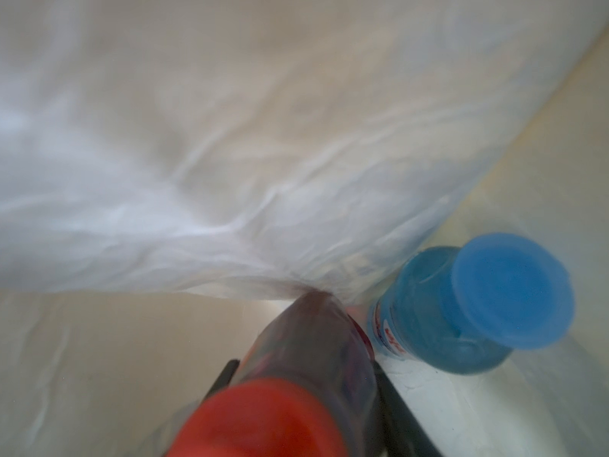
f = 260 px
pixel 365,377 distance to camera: 2.8 in
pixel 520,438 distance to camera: 6.1 in
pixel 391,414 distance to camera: 2.6 in
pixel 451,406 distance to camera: 7.6 in
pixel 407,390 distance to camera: 7.9 in
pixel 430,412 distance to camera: 7.7 in
